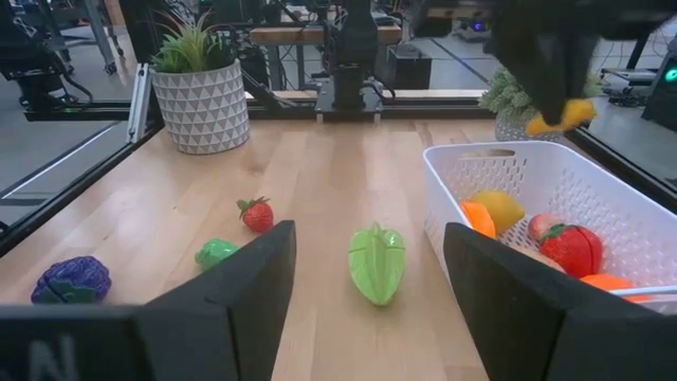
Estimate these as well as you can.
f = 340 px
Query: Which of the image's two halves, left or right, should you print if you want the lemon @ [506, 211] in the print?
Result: right
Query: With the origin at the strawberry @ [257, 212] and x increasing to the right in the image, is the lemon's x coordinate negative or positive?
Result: positive
